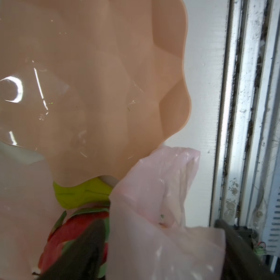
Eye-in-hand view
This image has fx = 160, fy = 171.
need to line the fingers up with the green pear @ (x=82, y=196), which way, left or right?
left
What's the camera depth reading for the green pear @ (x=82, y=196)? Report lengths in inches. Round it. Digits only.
9
